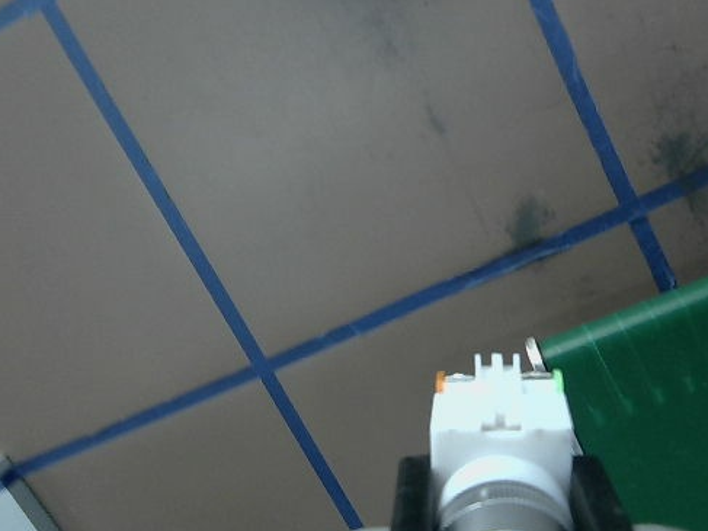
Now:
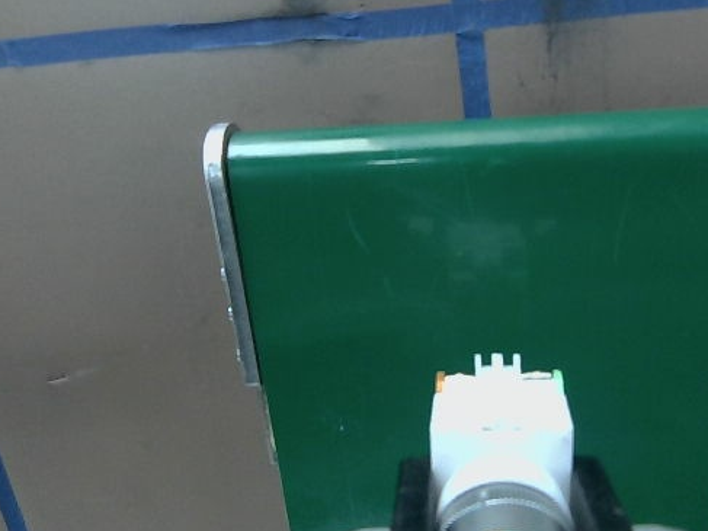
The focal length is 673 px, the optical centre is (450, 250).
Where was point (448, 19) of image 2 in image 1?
[620, 215]
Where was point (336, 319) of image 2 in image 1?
[635, 434]
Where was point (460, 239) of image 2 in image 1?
[697, 363]
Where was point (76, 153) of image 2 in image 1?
[409, 374]
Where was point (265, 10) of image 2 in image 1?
[504, 250]
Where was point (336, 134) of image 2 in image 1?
[601, 327]
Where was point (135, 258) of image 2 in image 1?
hidden
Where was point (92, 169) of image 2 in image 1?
[421, 380]
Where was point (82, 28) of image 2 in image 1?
[396, 299]
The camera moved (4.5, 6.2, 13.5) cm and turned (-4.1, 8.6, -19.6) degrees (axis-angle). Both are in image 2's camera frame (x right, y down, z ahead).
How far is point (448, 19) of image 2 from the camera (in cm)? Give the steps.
In image 1: (620, 215)
Lens distortion: small
With the camera's turn undone = (620, 215) rotated by (4.1, -8.6, 19.6) degrees = (528, 210)
Shift in y = 210 − 19 = 191 px
Pixels from centre = 210 − 250 = -40 px
Depth = (focal length × move down − pixels from centre × move ahead) ÷ shift = (673 × 6.2 − (-40) × 13.5) ÷ 191 = (4172.6 − (-540)) ÷ 191 = 4712.6 ÷ 191 = 24.7 cm
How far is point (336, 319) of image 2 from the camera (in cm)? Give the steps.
In image 1: (635, 434)
Lens distortion: small
With the camera's turn undone = (635, 434) rotated by (4.1, -8.6, 19.6) degrees = (469, 413)
Shift in x = 469 − 336 = 133 px
Pixels from centre = 469 − 450 = 19 px
Depth = (focal length × move right − pixels from centre × move ahead) ÷ shift = (673 × 4.5 − 19 × 13.5) ÷ 133 = (3028.5 − 256.5) ÷ 133 = 2772 ÷ 133 = 20.8 cm
